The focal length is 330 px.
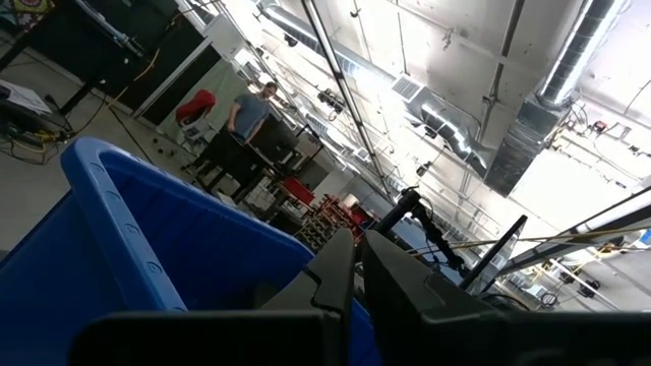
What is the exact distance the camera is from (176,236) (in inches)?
13.36

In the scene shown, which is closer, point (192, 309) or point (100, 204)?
point (100, 204)

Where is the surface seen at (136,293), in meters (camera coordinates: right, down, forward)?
(-0.091, 0.051, 0.155)

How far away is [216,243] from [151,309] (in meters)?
0.250

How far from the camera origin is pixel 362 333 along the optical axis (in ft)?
1.644

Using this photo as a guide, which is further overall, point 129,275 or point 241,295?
point 241,295

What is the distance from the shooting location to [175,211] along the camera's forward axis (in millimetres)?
322

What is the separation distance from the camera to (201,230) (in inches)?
14.31

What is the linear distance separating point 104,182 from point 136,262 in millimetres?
73

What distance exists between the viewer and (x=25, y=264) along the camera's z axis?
222 millimetres

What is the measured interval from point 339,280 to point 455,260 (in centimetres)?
131.8

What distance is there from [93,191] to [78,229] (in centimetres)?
4.2

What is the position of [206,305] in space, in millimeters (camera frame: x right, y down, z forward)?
(-163, 160, 441)

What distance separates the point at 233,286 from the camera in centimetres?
46.2

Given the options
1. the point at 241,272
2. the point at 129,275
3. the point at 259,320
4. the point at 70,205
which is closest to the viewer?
the point at 259,320

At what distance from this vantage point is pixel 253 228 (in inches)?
17.11

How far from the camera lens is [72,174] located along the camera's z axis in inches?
8.08
